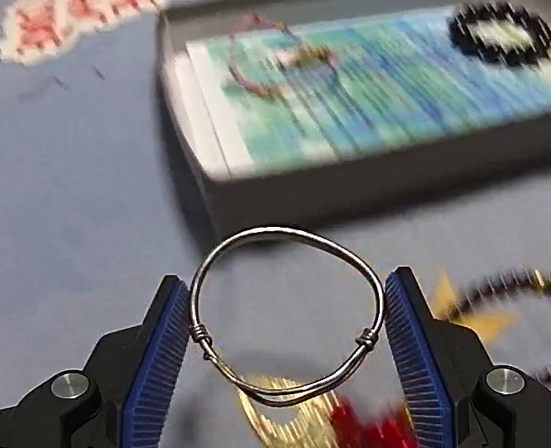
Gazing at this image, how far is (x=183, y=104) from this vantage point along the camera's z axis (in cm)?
27.3

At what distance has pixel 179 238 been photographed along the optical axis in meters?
0.207

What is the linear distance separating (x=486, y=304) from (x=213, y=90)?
0.623 feet

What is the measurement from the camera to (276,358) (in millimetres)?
166

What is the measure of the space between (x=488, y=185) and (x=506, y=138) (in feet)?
0.077

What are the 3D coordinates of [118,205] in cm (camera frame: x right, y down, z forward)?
(-7.0, -0.7, 22.1)

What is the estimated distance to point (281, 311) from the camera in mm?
178

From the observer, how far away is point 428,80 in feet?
0.947

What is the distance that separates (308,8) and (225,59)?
7.4 centimetres

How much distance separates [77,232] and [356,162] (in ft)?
0.396

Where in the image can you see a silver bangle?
[282,310]

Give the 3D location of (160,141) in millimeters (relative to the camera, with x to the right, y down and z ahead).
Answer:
(-59, -42, 254)

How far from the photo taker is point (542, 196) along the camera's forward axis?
210mm

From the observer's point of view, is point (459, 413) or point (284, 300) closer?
point (459, 413)

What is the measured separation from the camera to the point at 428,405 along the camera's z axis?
8.0 cm

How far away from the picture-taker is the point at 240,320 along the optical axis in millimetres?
176

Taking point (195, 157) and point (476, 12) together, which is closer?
point (195, 157)

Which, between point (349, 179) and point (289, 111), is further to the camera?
point (289, 111)
